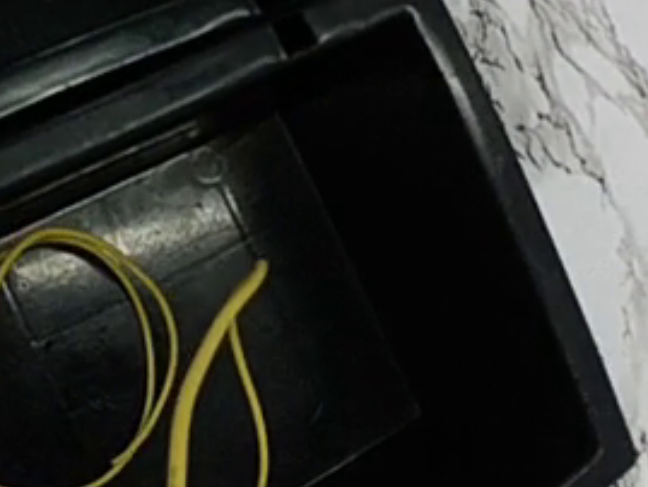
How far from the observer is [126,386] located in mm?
206

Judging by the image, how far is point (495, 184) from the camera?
0.538 feet

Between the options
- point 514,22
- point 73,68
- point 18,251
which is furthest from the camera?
point 514,22

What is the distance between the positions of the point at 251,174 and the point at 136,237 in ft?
0.118

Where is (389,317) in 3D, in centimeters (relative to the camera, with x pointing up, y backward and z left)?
(-2.0, -22.9, -1.8)

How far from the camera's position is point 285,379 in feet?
0.732

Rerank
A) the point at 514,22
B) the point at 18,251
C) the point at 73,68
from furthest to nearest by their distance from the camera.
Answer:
1. the point at 514,22
2. the point at 18,251
3. the point at 73,68

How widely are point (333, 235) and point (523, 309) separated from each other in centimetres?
7.3

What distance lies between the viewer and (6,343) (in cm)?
19.5

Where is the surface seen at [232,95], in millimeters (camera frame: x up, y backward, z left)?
(26, -146, 16)

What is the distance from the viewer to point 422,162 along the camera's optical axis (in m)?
0.180

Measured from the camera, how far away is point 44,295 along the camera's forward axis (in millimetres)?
200

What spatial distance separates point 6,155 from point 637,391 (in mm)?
232

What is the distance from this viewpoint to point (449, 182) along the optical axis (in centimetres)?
17.6

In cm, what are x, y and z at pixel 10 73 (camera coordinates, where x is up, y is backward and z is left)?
(2.8, -12.8, 5.1)

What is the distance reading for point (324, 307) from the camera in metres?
0.229

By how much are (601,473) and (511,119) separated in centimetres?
13.0

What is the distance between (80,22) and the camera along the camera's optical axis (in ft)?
0.682

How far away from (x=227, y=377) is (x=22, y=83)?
0.111m

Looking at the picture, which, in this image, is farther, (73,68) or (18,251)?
(18,251)

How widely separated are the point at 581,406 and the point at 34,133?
0.122m

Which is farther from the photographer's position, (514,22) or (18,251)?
(514,22)
